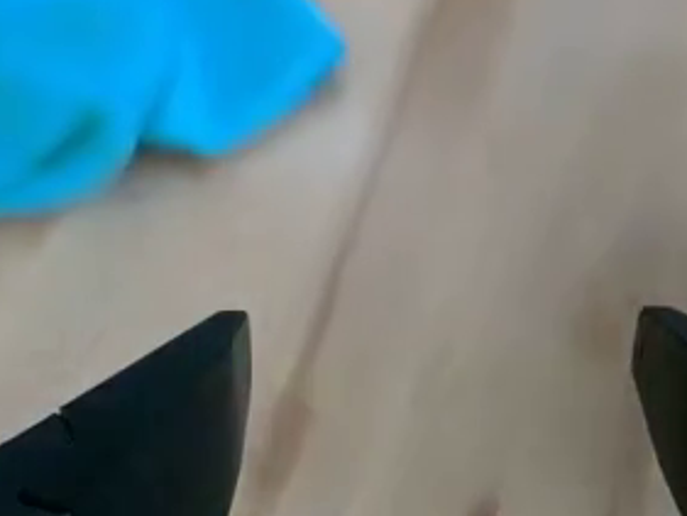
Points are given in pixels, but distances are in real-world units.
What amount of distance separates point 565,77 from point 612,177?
52mm

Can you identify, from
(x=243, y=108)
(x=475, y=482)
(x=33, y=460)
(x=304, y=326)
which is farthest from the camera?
(x=243, y=108)

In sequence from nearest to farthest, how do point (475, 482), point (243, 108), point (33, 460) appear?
1. point (33, 460)
2. point (475, 482)
3. point (243, 108)

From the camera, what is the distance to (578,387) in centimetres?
26.6

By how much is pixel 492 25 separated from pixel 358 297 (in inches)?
5.68

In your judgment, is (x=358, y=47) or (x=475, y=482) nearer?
(x=475, y=482)

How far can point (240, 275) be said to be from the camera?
0.282 metres

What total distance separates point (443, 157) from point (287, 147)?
2.39 inches

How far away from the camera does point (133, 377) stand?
3.37 inches

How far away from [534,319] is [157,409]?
8.59 inches

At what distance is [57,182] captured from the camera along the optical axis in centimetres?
27.6

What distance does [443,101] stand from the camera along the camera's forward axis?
12.63 inches

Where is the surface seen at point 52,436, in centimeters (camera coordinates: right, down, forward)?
(-2.6, 1.6, 7.2)

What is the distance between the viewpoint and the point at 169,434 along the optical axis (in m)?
0.078

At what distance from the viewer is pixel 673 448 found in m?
0.095

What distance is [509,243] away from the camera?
0.291 m

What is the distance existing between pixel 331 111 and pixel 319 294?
0.080m

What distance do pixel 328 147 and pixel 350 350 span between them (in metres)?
0.084

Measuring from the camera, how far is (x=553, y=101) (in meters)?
0.323

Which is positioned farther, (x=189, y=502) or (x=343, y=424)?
(x=343, y=424)

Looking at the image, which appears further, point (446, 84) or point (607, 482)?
point (446, 84)

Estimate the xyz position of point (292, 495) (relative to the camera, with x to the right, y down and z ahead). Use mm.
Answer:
(-15, 72, 248)

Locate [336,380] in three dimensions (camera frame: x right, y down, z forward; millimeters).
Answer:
(-2, 40, 265)
